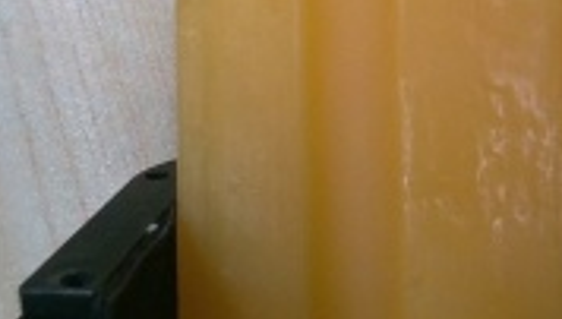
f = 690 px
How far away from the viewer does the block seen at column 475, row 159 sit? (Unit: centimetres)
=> I'd estimate 7.1 centimetres.
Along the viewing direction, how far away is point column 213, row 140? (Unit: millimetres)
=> 78 millimetres from the camera.
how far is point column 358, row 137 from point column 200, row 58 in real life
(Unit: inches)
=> Straight line: 0.8 inches.
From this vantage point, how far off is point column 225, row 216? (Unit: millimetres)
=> I'd say 78 millimetres.
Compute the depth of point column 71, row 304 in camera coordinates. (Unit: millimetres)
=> Roughly 67 millimetres from the viewpoint.
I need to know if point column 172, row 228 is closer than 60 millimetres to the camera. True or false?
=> false
